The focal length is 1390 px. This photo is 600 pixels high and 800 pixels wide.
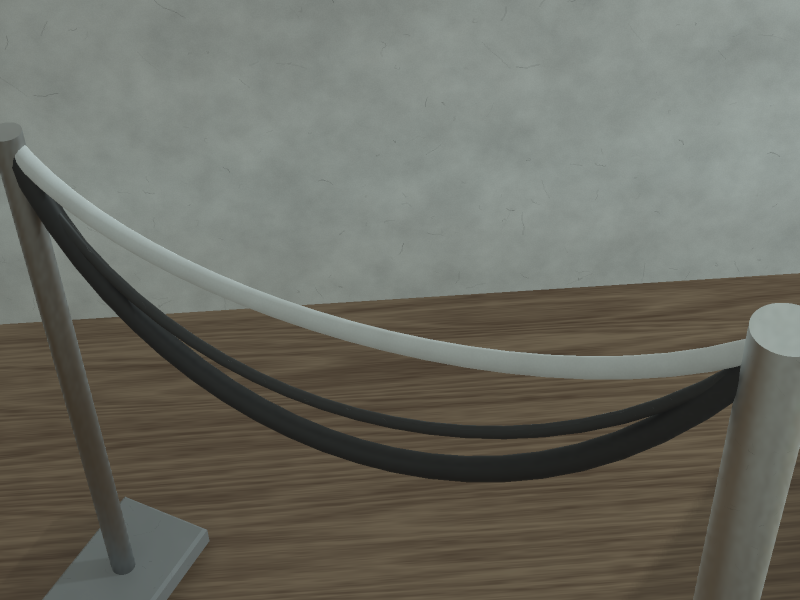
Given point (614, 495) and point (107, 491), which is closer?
point (107, 491)

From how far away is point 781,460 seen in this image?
504 millimetres

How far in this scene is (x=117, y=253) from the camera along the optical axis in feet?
3.87

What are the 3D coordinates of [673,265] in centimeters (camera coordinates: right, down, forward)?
(24.3, -3.1, 123.2)

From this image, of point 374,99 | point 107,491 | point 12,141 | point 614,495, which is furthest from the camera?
point 374,99

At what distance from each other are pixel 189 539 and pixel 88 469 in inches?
4.19

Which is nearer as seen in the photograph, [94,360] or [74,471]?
[74,471]

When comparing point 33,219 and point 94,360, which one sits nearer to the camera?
point 33,219

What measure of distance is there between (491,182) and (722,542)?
642 mm

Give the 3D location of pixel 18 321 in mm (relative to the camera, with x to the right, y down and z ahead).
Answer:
(-338, 19, 1226)

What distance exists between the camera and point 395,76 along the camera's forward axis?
1.08 m

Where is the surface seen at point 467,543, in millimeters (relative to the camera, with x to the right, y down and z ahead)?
(41, 149, 845)

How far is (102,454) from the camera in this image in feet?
2.46

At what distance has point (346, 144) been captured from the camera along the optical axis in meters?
1.12

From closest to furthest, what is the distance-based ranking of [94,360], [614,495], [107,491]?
[107,491] < [614,495] < [94,360]

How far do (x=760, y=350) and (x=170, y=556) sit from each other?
0.46 metres

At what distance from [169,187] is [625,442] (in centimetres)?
67.0

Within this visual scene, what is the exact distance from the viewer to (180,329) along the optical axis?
0.64m

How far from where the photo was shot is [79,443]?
2.422 feet

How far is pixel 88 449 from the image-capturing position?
29.13 inches

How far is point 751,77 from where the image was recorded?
1099mm

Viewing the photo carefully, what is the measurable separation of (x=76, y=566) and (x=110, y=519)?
60 mm

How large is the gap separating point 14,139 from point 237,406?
15.8 cm
